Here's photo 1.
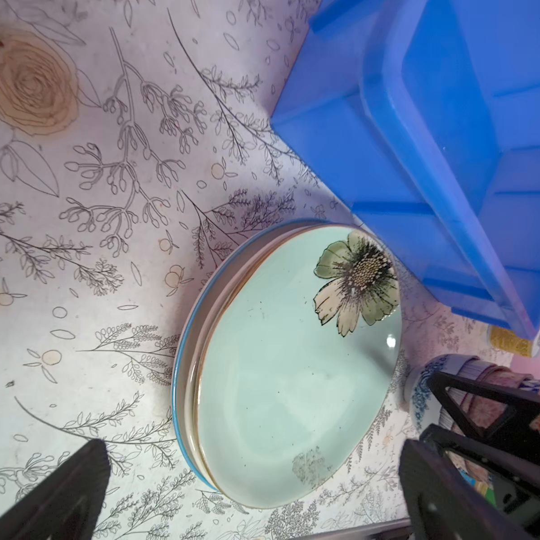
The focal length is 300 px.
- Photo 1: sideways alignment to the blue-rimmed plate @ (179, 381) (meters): left by 0.04
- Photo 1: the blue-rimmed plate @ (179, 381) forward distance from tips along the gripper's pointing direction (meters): 0.07
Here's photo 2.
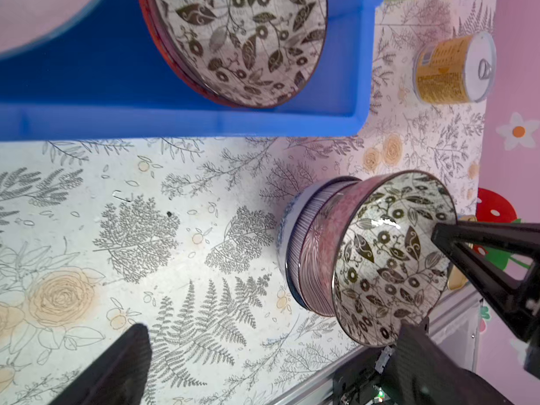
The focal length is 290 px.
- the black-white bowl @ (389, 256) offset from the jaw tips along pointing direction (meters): 0.13
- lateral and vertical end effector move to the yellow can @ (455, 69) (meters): right by 0.21; up by 0.04
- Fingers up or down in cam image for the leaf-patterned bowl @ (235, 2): up
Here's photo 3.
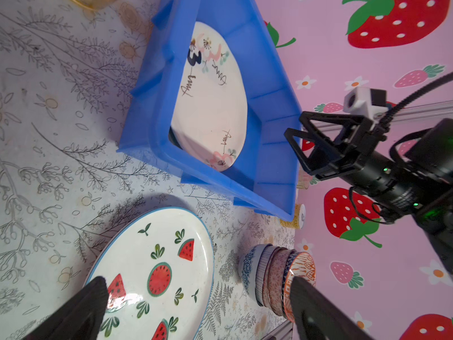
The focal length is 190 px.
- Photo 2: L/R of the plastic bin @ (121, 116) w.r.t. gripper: left
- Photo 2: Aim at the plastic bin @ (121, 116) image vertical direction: up
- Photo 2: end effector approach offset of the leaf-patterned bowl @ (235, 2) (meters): 0.17
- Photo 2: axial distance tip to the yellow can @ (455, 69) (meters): 0.28
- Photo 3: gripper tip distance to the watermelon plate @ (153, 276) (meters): 0.18
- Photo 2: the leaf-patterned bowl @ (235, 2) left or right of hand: left
